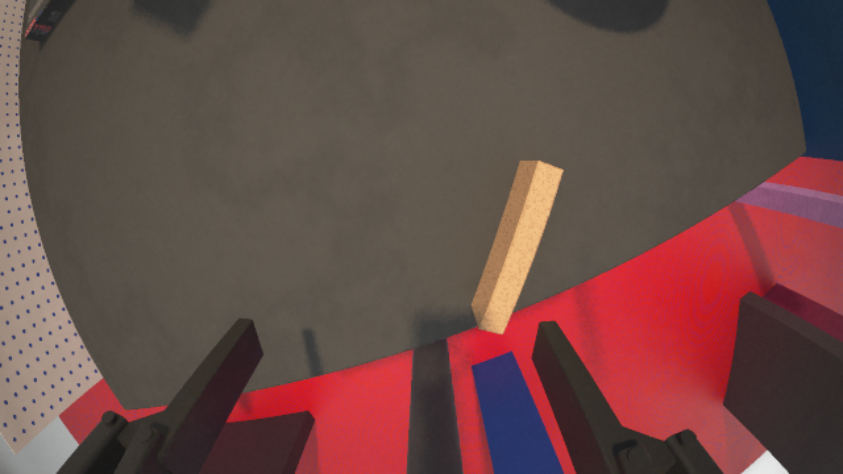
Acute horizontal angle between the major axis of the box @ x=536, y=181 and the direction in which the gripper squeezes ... 73 degrees
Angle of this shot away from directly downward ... 13 degrees
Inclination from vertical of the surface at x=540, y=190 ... 89 degrees
